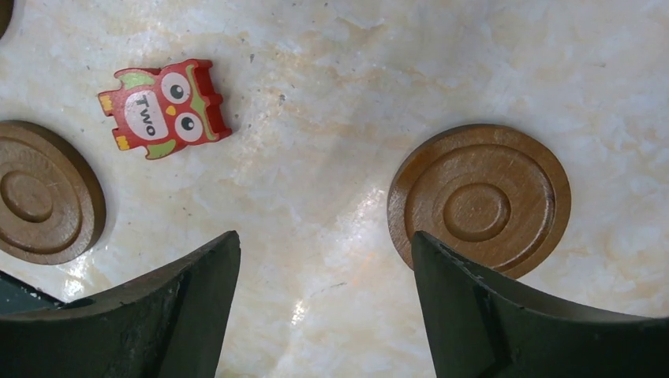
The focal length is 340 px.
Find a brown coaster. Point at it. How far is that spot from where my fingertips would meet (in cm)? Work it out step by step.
Where the fingertips would meet: at (325, 238), depth: about 14.9 cm
Brown coaster: at (481, 193), depth: about 21.1 cm
Forward = object depth - fingertip depth = 21.1 - 14.9 = 6.2 cm
Right of the fingertips: about 9.5 cm
Down from the fingertips: about -1.9 cm
Distance = sqrt(forward^2 + right^2 + down^2) = sqrt(6.2^2 + 9.5^2 + (-1.9)^2) = 11.5 cm
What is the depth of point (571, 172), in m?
0.207
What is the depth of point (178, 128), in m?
0.207
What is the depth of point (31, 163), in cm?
23.7
